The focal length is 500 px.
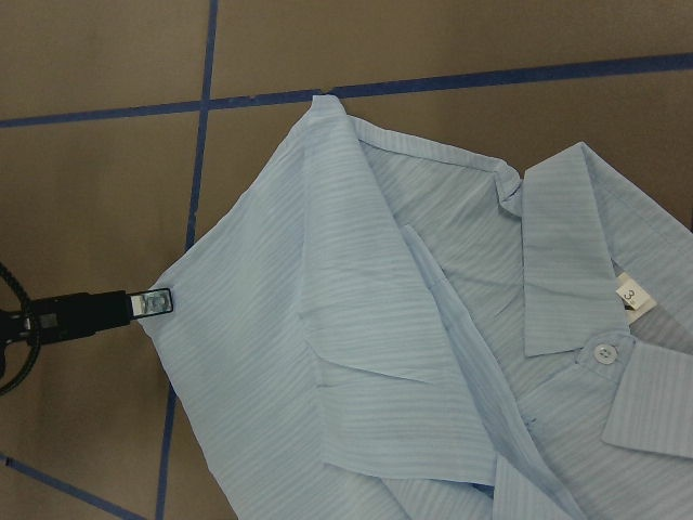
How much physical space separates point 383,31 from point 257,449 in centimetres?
34.1

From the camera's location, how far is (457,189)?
1.143 feet

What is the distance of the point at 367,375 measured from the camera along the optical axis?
14.42 inches

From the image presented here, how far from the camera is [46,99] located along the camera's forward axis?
1.886ft

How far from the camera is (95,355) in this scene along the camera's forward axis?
0.507 m

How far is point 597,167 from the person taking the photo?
1.023ft

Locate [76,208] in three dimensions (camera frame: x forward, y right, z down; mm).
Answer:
(537, -291, -54)

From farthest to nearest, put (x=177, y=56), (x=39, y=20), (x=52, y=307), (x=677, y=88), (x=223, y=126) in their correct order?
1. (x=39, y=20)
2. (x=177, y=56)
3. (x=223, y=126)
4. (x=52, y=307)
5. (x=677, y=88)

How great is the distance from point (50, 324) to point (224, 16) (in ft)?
0.994

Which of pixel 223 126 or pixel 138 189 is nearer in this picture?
pixel 223 126

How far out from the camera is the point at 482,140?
0.347m

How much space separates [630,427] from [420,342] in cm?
13.5

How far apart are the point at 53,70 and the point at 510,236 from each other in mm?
544

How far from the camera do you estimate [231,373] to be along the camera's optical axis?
0.413 metres

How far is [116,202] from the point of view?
508 mm

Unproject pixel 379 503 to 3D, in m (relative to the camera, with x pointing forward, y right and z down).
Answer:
(0.351, 0.022, 0.172)

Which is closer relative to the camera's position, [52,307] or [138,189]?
[52,307]

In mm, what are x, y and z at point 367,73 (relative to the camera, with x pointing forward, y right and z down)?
(390, 15, -144)

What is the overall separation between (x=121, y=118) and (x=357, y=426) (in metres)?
0.387

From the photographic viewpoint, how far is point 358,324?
1.220 feet

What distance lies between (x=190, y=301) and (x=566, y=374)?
0.304 meters

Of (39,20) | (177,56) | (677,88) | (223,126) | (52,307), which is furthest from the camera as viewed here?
(39,20)

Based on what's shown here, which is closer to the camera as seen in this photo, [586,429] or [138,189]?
[586,429]
